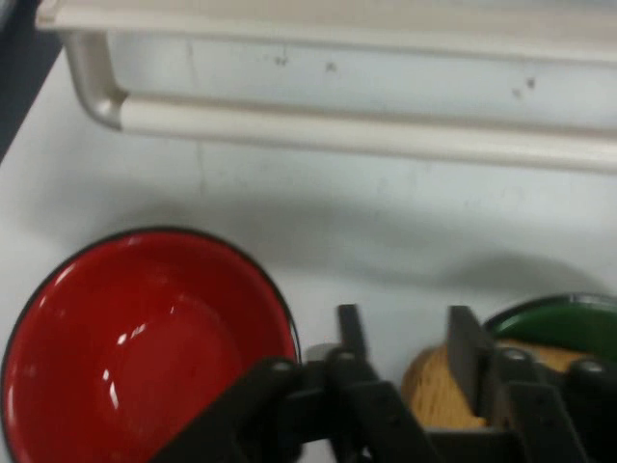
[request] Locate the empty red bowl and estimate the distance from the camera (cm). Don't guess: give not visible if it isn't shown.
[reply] (145, 346), 34.8 centimeters
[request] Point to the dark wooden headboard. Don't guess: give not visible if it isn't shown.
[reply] not visible
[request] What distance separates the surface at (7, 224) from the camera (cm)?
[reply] 38.3 centimeters
